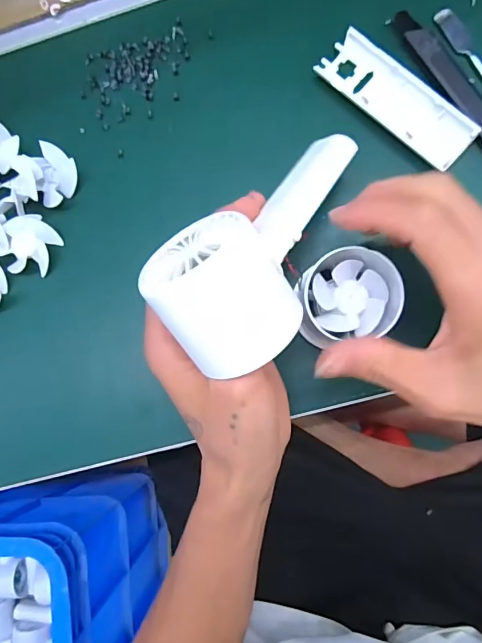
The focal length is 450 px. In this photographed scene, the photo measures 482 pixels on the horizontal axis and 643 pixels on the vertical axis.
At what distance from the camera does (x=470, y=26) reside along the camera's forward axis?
29.4 centimetres

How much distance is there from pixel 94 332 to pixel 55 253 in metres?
0.062

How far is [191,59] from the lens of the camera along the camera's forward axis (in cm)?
31.3

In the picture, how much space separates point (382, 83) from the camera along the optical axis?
292 millimetres

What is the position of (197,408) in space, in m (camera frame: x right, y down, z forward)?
(-0.021, 0.043, 0.222)

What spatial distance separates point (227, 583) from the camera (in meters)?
0.269

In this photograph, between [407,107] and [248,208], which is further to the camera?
[407,107]

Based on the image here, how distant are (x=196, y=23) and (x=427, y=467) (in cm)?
47.5

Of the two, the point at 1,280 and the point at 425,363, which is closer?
the point at 425,363

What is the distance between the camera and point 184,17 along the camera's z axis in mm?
315

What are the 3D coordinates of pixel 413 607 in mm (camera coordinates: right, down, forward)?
(177, 295, 456)

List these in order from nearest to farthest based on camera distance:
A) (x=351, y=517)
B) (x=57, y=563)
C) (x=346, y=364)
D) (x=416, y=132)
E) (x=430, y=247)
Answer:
(x=430, y=247) → (x=346, y=364) → (x=416, y=132) → (x=57, y=563) → (x=351, y=517)

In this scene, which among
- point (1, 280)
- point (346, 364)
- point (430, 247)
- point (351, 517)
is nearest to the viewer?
point (430, 247)

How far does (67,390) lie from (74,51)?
240 mm

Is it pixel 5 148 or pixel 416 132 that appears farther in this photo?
pixel 5 148

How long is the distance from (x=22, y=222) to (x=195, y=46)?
0.540 feet

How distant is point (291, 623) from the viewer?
0.385 meters

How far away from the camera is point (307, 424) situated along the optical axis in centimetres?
52.1

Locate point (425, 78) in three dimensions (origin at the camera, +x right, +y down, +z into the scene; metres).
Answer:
(0.114, -0.150, 0.289)

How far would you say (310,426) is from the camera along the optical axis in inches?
20.42

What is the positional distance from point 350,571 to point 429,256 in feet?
1.367

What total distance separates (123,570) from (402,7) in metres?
0.595

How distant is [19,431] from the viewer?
0.332m
